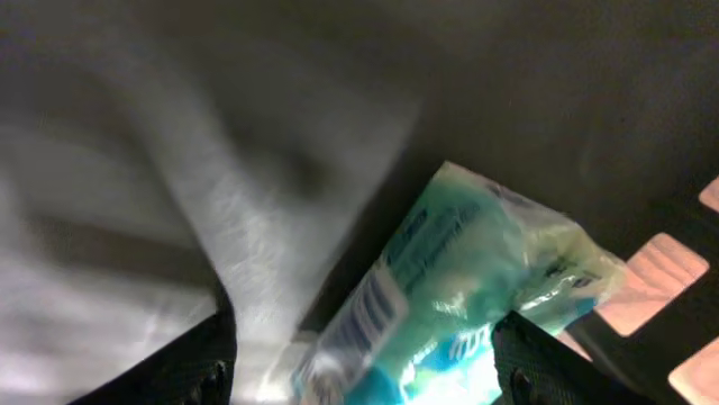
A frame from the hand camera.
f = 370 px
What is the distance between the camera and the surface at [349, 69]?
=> The depth is 0.066 m.
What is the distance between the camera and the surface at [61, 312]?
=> The depth is 0.081 m.
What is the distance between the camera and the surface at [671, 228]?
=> The depth is 0.089 m.
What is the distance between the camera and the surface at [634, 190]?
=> The depth is 0.092 m.
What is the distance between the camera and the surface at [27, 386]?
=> The depth is 0.091 m.
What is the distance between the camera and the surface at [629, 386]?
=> The depth is 0.088 m.
